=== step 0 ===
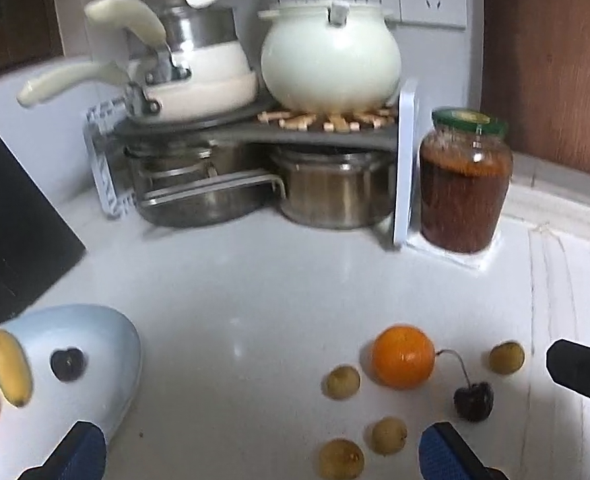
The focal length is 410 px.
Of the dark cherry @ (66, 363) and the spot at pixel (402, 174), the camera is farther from the spot at pixel (402, 174).
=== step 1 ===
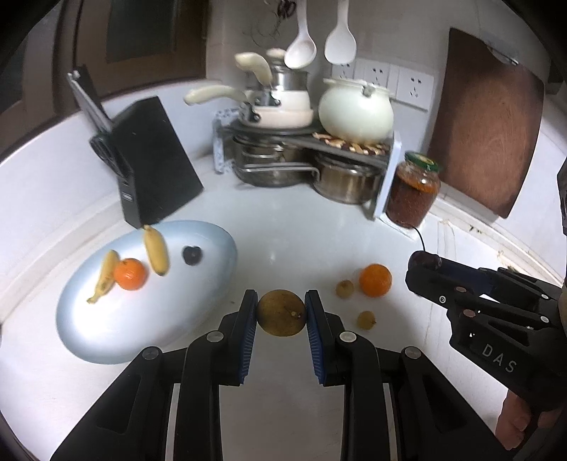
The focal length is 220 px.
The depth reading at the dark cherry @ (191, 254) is 28.7 cm.
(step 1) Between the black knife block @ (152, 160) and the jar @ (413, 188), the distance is 46.4 cm.
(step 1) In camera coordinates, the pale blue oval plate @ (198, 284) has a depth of 27.5 cm.
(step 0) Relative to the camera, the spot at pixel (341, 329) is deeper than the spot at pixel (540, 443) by 11.3 cm.
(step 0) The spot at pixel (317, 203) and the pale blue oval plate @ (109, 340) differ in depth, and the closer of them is the pale blue oval plate @ (109, 340).
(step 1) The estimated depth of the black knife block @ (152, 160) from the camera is 30.4 cm.
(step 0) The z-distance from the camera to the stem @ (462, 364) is 28.8 cm.
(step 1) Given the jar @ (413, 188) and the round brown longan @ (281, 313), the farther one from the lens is the jar.
